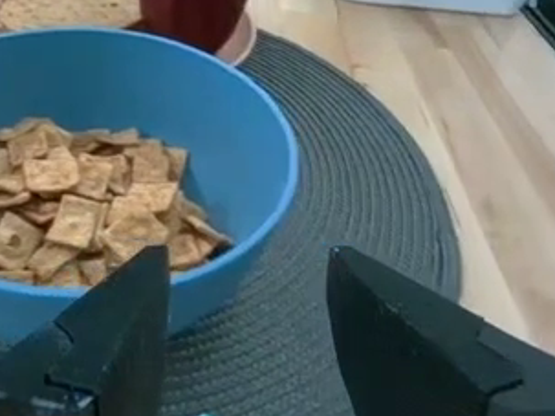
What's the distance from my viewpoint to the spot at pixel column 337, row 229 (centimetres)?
29.7 cm.
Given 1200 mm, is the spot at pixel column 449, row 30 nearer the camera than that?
Yes.
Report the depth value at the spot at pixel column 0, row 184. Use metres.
0.210 m.
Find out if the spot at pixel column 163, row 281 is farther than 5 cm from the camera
Yes.
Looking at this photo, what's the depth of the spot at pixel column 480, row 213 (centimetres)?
33.2 cm.
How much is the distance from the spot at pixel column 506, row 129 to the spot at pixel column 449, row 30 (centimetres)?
14.0 cm.
